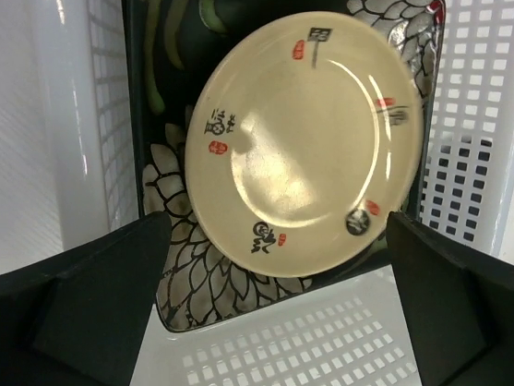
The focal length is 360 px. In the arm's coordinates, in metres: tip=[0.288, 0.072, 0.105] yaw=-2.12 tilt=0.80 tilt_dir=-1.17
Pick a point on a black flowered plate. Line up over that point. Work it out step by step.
Black flowered plate: pixel (193, 4)
Going straight down, the gripper lands at: (235, 191)
Offset right in the image ≈ -0.016 m
Offset up in the image ≈ 0.087 m
Image right, in the arm's axes = (cos(yaw), sin(yaw)) = (cos(-2.12), sin(-2.12)) = (-0.522, -0.853)
Image up, in the arm's axes = (-sin(yaw), cos(yaw)) = (0.853, -0.522)
Move = offset right × image right + offset up × image up = -0.016 × (-0.522, -0.853) + 0.087 × (0.853, -0.522) = (0.083, -0.032) m
Target = tip + move = (0.288, 0.072) + (0.083, -0.032) = (0.371, 0.040) m
Distance to move = √(0.083² + (-0.032)²) = 0.089 m
Lined up before moving (within 0.02 m)? 0.089 ≥ 0.02, so no
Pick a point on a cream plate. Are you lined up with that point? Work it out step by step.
Cream plate: pixel (304, 141)
Going straight down, the gripper lands at: (235, 191)
Offset right in the image ≈ 0.041 m
Offset up in the image ≈ 0.023 m
Image right, in the arm's axes = (cos(yaw), sin(yaw)) = (cos(-2.12), sin(-2.12)) = (-0.522, -0.853)
Image up, in the arm's axes = (-sin(yaw), cos(yaw)) = (0.853, -0.522)
Move = offset right × image right + offset up × image up = 0.041 × (-0.522, -0.853) + 0.023 × (0.853, -0.522) = (-0.002, -0.047) m
Target = tip + move = (0.288, 0.072) + (-0.002, -0.047) = (0.286, 0.025) m
Distance to move = √((-0.002)² + (-0.047)²) = 0.047 m
Lined up (within 0.02 m)? 0.047 ≥ 0.02, so no
